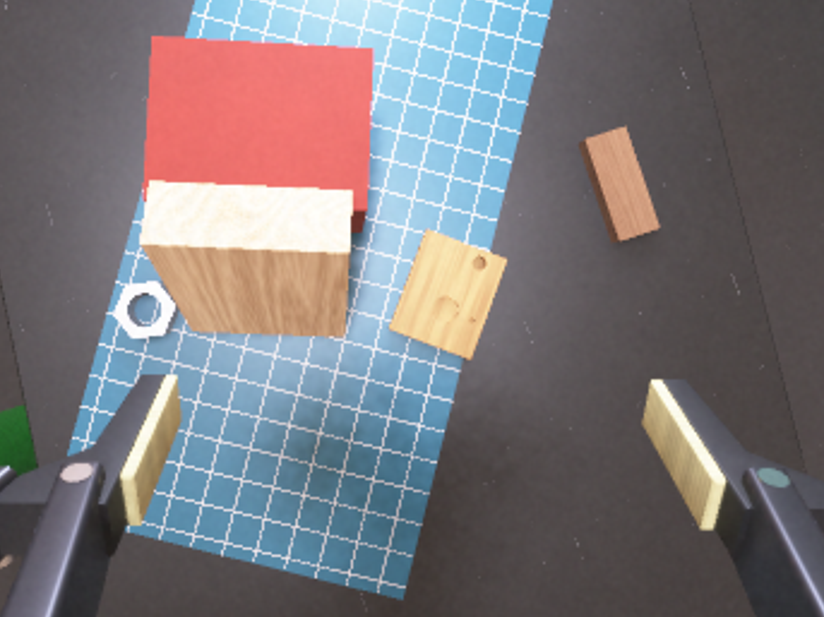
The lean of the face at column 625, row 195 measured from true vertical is 90 degrees.
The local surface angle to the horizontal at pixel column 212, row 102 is 0 degrees.
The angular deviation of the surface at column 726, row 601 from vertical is 90 degrees.
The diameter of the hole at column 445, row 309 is 0.02m.
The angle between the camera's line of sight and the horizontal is 85 degrees.
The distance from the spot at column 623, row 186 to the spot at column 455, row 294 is 0.15m.
